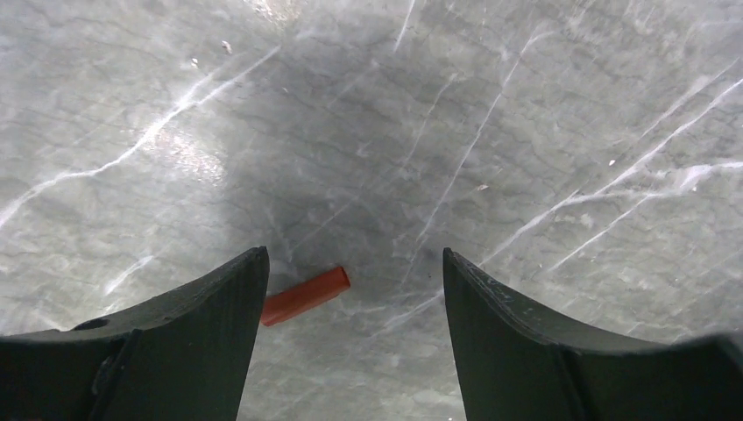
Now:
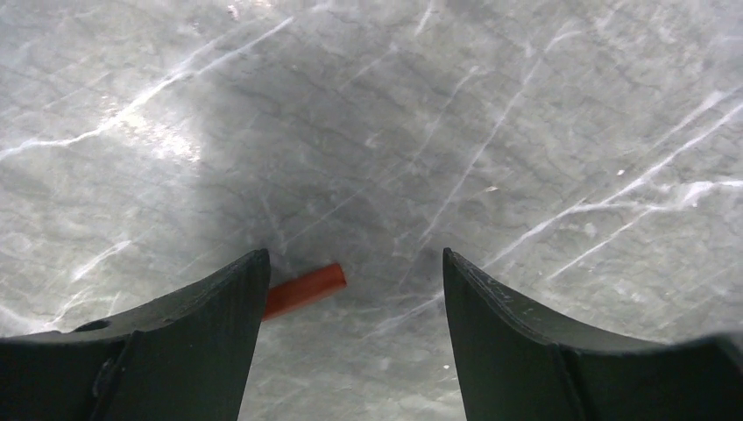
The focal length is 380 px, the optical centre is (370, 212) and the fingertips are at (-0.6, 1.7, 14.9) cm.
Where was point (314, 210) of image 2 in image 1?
[314, 218]
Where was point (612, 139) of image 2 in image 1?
[598, 131]
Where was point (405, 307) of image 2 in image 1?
[409, 305]
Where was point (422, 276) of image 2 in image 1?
[423, 274]
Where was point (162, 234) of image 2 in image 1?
[180, 248]
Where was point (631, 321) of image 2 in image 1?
[641, 309]
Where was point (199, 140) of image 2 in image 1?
[205, 162]
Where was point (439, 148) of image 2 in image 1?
[427, 153]
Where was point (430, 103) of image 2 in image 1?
[414, 111]
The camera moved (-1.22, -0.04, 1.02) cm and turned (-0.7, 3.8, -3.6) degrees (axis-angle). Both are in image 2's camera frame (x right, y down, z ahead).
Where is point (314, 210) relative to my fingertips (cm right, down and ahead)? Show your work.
Match in image 1: (314, 218)
Lens distortion: small
Corrected for the turn = (314, 218) rotated by (0.7, -3.8, 3.6) degrees = (288, 209)
Parallax in x = 288 - 314 = -26 px
Pixels from centre = 288 - 370 = -82 px
Depth = (focal length * move right - pixels from centre * move ahead) / parallax = (380 * (-1.22) - (-82) * 1.02) / (-26) = (-463.6 - (-83.64)) / (-26) = -379.96 / (-26) = 14.6 cm
Right of the camera = (x - centre x) * depth / focal length = (314 - 370) * 14.6 / 380 = -2.2 cm
Down from the camera = (y - centre y) * depth / focal length = (210 - 212) * 14.6 / 380 = -0.1 cm
From the fingertips = (right, down, depth) - fingertips = (-2.2, -0.1, 14.6) - (-0.6, 1.7, 14.9) = (-1.6, -1.8, -0.3) cm
Is that point where the fingertips would close? maybe
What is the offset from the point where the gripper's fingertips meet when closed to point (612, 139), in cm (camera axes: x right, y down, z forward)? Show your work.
Match in image 1: (598, 131)
Lens distortion: small
Corrected for the turn = (598, 131) rotated by (0.7, -3.8, 3.6) degrees = (570, 142)
Parallax in x = 570 - 612 = -42 px
Pixels from centre = 570 - 370 = 200 px
Depth = (focal length * move right - pixels from centre * move ahead) / parallax = (380 * (-1.22) - 200 * 1.02) / (-42) = (-463.6 - 204) / (-42) = -667.6 / (-42) = 15.9 cm
Right of the camera = (x - centre x) * depth / focal length = (612 - 370) * 15.9 / 380 = 10.1 cm
Down from the camera = (y - centre y) * depth / focal length = (139 - 212) * 15.9 / 380 = -3.1 cm
From the fingertips = (right, down, depth) - fingertips = (10.1, -3.1, 15.9) - (-0.6, 1.7, 14.9) = (10.7, -4.8, 1.0) cm
Is that point where the fingertips would close? no
